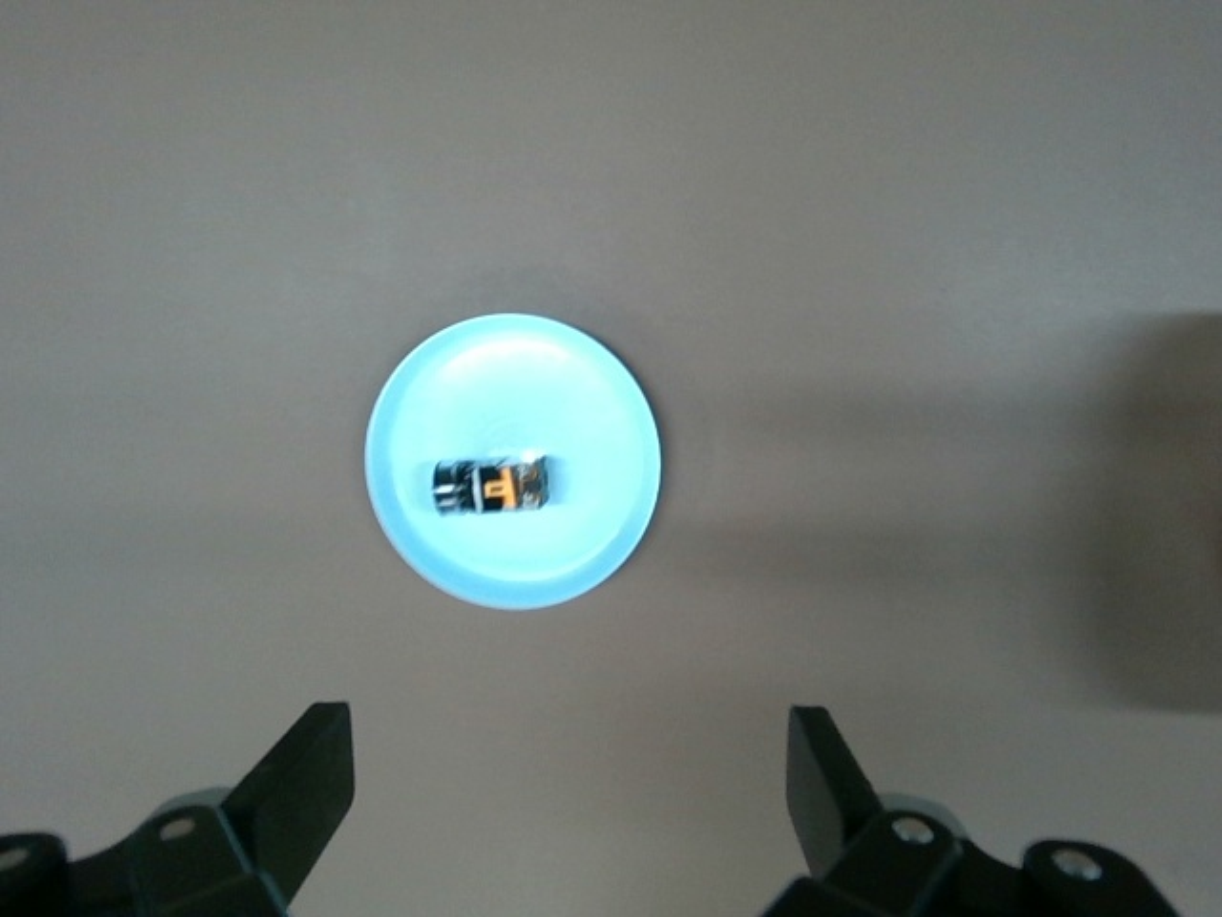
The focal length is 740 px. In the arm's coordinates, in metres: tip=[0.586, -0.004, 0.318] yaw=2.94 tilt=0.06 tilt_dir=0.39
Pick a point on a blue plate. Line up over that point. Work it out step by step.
Blue plate: pixel (503, 386)
Spot straight below the gripper: (626, 504)
Gap right in the picture ≈ -0.077 m
Gap up in the picture ≈ 0.075 m
Picture right, in the arm's axes = (cos(yaw), sin(yaw)) = (cos(2.94), sin(2.94)) = (-0.980, 0.200)
Picture up, in the arm's axes = (-sin(yaw), cos(yaw)) = (-0.200, -0.980)
Move = gap right × picture right + gap up × picture up = -0.077 × (-0.980, 0.200) + 0.075 × (-0.200, -0.980) = (0.060, -0.089) m
Target = tip + move = (0.586, -0.004) + (0.060, -0.089) = (0.646, -0.093) m
Length of the move = √(0.060² + (-0.089)²) = 0.107 m
Already lined up (within 0.02 m)? 0.107 ≥ 0.02, so no
